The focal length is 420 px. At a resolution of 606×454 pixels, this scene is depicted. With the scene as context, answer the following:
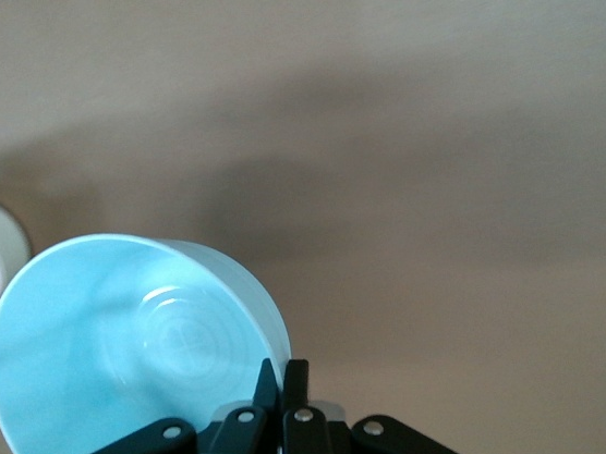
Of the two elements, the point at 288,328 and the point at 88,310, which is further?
the point at 288,328

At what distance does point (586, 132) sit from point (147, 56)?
1.073 feet

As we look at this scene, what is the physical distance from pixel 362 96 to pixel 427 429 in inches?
12.66

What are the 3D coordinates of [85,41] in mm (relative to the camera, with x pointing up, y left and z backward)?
(150, 176, -344)

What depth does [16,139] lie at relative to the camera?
0.398 m

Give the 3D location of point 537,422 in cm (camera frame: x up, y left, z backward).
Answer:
(-17.9, -21.4, -37.6)

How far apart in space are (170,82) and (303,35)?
0.115m

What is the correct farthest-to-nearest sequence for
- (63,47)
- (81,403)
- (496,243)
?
(63,47), (496,243), (81,403)

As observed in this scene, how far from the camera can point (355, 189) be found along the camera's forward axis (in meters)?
0.336

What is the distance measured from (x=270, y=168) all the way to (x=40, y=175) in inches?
9.21

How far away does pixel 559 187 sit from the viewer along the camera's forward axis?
0.296 metres

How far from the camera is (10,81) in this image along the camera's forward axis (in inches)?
14.78

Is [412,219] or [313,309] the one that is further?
[313,309]

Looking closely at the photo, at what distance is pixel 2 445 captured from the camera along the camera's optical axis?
546mm

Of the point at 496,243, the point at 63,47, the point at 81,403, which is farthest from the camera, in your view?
the point at 63,47

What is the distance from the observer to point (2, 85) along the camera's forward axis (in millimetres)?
379

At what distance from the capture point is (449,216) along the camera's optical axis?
0.325 m

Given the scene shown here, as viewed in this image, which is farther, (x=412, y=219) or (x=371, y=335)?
(x=371, y=335)

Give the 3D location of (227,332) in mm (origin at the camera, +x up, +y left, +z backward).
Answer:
(-46, 33, -186)

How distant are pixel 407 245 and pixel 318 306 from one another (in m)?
0.101

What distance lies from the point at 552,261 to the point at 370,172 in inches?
6.15

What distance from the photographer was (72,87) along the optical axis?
363 millimetres

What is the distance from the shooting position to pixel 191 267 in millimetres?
181
